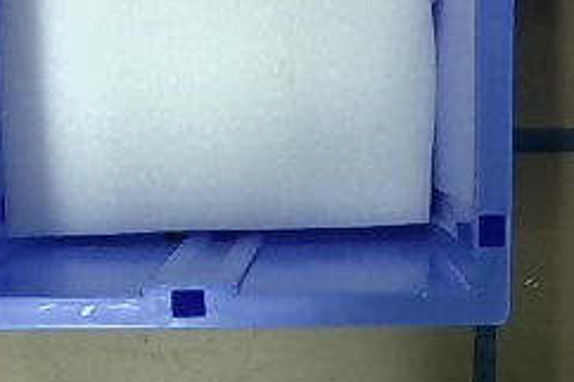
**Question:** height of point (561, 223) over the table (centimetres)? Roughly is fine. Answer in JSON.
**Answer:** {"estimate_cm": 0}

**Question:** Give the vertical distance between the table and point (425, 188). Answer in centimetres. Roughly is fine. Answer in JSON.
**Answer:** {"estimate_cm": 3}

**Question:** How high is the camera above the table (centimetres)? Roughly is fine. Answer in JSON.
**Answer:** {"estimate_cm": 48}

